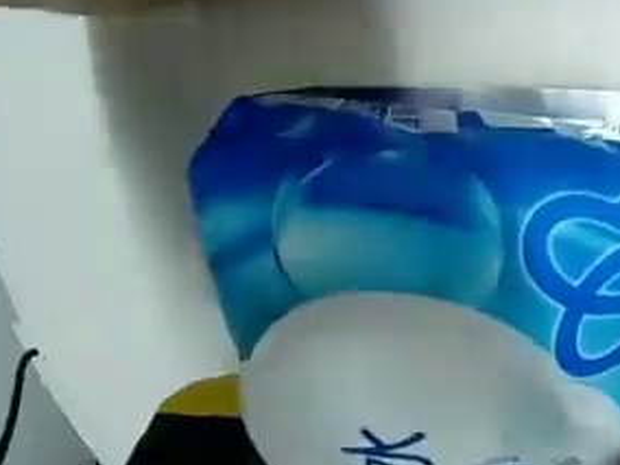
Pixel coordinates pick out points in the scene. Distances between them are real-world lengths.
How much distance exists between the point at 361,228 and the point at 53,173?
0.466ft

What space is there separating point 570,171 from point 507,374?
0.105ft

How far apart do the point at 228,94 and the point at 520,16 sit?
8.3 cm

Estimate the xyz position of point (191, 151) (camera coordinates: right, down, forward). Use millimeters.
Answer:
(-37, -23, 135)

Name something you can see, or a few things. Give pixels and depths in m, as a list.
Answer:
- soft blue-and-white tissue pack [461,278]: 0.060 m

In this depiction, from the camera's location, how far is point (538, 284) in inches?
2.25

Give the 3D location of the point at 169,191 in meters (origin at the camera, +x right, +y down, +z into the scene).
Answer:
(-0.046, -0.012, 0.143)

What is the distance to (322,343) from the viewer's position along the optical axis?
0.069m

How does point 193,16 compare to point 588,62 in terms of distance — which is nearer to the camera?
point 588,62

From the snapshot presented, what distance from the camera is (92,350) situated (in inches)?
7.34

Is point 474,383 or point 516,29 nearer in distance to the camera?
point 474,383

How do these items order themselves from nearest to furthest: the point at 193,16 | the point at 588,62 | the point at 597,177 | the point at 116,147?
the point at 597,177
the point at 588,62
the point at 193,16
the point at 116,147

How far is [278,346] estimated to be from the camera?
0.073 m

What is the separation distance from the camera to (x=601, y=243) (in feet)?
0.175

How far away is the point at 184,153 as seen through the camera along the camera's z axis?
0.136 meters

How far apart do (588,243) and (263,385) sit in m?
0.057

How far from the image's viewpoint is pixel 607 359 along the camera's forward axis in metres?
0.059

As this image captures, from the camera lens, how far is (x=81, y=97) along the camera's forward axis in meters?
0.139
